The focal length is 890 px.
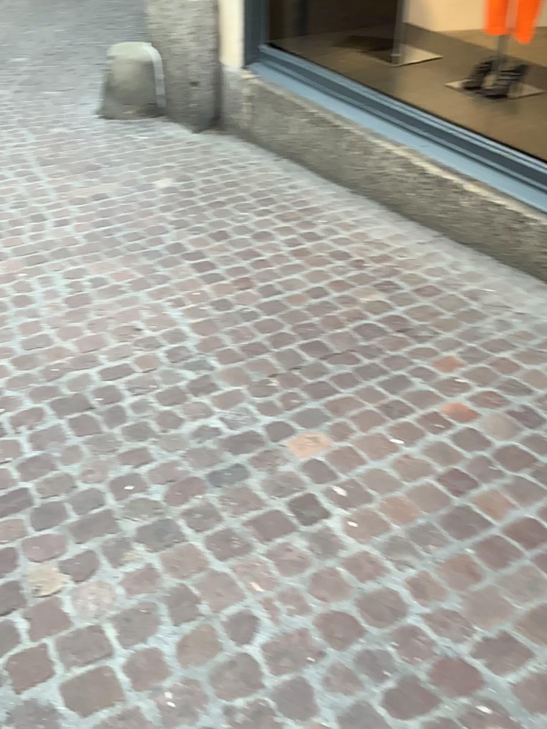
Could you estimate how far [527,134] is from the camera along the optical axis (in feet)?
11.2

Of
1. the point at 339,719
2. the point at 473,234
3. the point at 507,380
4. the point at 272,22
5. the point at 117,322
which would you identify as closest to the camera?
the point at 339,719

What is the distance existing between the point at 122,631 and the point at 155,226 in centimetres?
219

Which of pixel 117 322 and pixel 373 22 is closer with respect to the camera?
pixel 117 322

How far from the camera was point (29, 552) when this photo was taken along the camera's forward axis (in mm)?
2076

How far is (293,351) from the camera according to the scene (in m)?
2.82

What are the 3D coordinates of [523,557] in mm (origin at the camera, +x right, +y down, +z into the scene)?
(552, 422, 2022)

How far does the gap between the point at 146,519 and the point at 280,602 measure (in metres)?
0.42

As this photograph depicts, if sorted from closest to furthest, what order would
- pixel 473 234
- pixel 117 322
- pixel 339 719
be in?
pixel 339 719 → pixel 117 322 → pixel 473 234

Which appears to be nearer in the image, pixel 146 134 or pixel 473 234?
pixel 473 234

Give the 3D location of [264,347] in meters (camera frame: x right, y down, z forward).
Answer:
(-0.03, -0.05, 2.85)

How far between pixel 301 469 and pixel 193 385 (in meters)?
0.51

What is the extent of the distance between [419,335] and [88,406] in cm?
107

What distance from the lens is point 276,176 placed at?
4.22 meters

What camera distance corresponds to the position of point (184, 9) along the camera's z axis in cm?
468

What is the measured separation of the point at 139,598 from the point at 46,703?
0.30m

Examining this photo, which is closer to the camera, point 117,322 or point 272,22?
point 117,322

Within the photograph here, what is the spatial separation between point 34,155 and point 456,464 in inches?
123

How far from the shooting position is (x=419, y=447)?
2382 millimetres

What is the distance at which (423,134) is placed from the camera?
3.62 m

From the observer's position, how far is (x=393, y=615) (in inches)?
74.7

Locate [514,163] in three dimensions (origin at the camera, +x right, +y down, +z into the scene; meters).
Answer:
(0.90, -0.75, 3.28)

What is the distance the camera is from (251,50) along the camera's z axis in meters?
4.53
